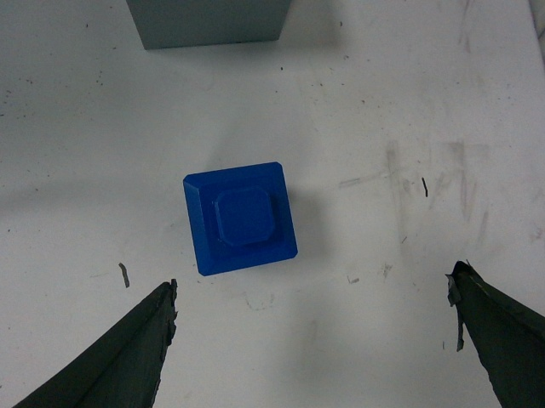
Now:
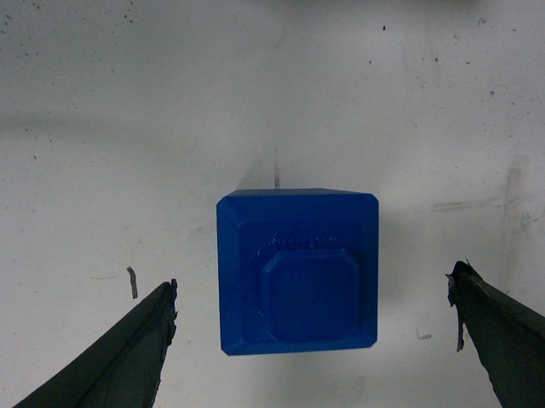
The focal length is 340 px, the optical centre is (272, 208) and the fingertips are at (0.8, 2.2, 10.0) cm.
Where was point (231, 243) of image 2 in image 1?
[196, 202]
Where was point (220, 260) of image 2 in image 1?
[191, 217]
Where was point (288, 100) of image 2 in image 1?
[223, 124]
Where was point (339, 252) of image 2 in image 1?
[256, 186]
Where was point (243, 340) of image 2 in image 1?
[212, 260]
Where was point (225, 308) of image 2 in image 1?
[197, 242]
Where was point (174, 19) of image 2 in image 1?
[133, 79]
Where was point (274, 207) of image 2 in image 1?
[218, 175]
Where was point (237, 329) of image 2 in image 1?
[206, 253]
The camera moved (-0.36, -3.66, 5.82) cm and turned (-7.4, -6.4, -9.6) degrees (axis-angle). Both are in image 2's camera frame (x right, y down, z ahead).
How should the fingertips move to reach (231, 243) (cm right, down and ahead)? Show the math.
In image 1: (196, 202)
Lens distortion: small
Without the rotation = (196, 202) rotated by (7.4, 6.4, 9.6) degrees = (240, 149)
Parallax in y = 149 - 243 = -94 px
Pixels from centre = 149 - 208 = -59 px
Depth = (focal length × move down - pixels from centre × move ahead) / parallax = (340 × (-3.66) - (-59) × 5.82) / (-94) = (-1244.4 - (-343.38)) / (-94) = -901.02 / (-94) = 9.6 cm
Right of the camera = (x - centre x) × depth / focal length = (231 - 272) × 9.6 / 340 = -1.2 cm
Down from the camera = (y - centre y) × depth / focal length = (243 - 208) × 9.6 / 340 = 1.0 cm
From the fingertips = (right, down, depth) - fingertips = (-1.2, 1.0, 9.6) - (0.8, 2.2, 10.0) = (-2.0, -1.2, -0.4) cm
Would closing now pinch that exact spot? maybe
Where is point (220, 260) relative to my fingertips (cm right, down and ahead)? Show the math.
In image 1: (191, 217)
Lens distortion: small
Without the rotation = (191, 217) rotated by (7.4, 6.4, 9.6) degrees = (233, 163)
Parallax in y = 163 - 260 = -97 px
Pixels from centre = 163 - 208 = -45 px
Depth = (focal length × move down - pixels from centre × move ahead) / parallax = (340 × (-3.66) - (-45) × 5.82) / (-97) = (-1244.4 - (-261.9)) / (-97) = -982.5 / (-97) = 10.1 cm
Right of the camera = (x - centre x) × depth / focal length = (220 - 272) × 10.1 / 340 = -1.5 cm
Down from the camera = (y - centre y) × depth / focal length = (260 - 208) × 10.1 / 340 = 1.5 cm
From the fingertips = (right, down, depth) - fingertips = (-1.5, 1.5, 10.1) - (0.8, 2.2, 10.0) = (-2.3, -0.7, 0.1) cm
Would closing now pinch that exact spot? maybe
